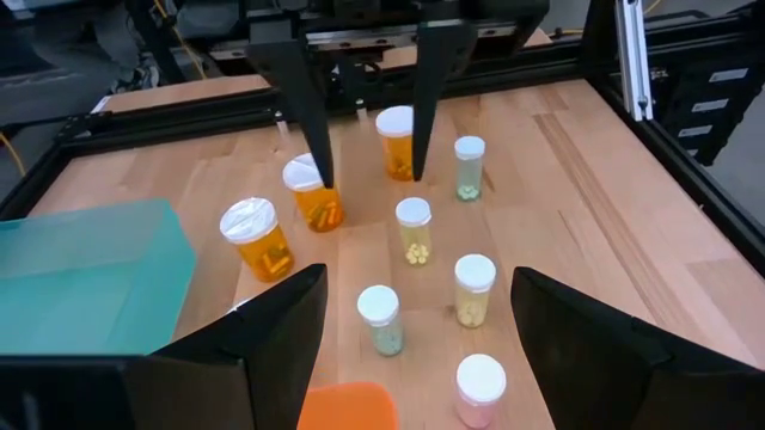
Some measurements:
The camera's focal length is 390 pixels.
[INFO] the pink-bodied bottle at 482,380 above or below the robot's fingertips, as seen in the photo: below
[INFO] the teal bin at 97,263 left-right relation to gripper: left
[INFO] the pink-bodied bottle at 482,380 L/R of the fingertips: right
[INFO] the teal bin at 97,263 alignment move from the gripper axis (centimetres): 30 left, then 12 down
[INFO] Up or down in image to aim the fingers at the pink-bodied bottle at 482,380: down
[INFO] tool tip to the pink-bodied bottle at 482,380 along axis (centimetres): 8
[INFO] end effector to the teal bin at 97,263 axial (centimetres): 25
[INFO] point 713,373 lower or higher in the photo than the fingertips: lower
